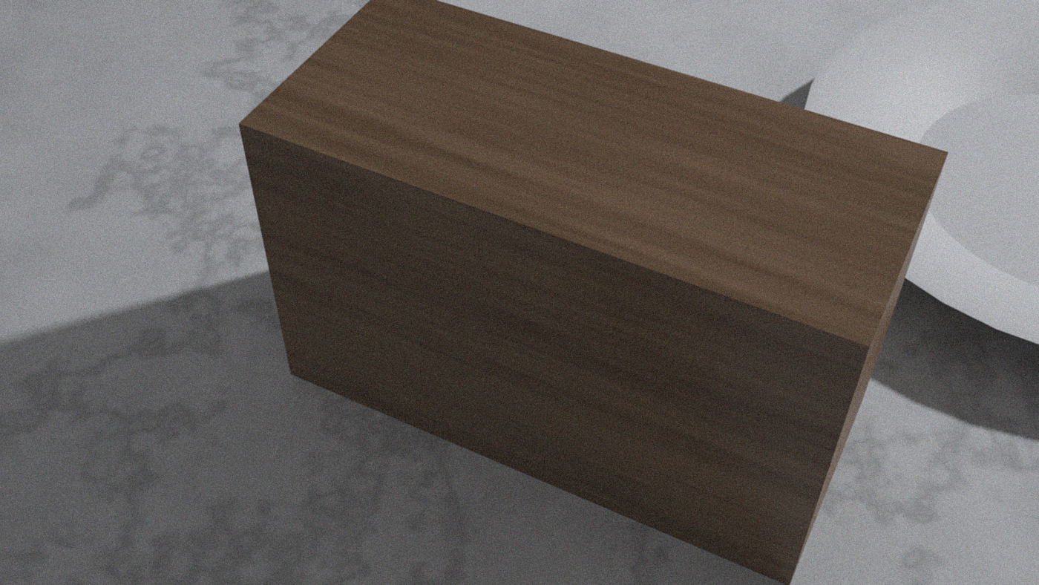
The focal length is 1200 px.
Operator: Is point (112, 365) more remote from the camera than point (572, 236)?
Robot: Yes.
Operator: Work out which of point (674, 117) and point (335, 380) is closer to the camera.
Robot: Point (674, 117).
Operator: What's the distance to the block at pixel (587, 265) from the camera position? (in inches)
Robot: Roughly 9.2 inches.
Operator: Estimate how far the block at pixel (587, 265) lies from point (588, 308) in the physical scene. (in inches)
Robot: Roughly 0.5 inches.
Operator: Let me check the distance from point (674, 117) to point (335, 380). (in inches)
Robot: Roughly 4.5 inches.
Operator: How far into the scene is point (588, 308), counting from the camera? (in inches)
Robot: Roughly 9.6 inches.
Operator: closer to camera: point (164, 159) or point (326, 104)?
Robot: Point (326, 104).
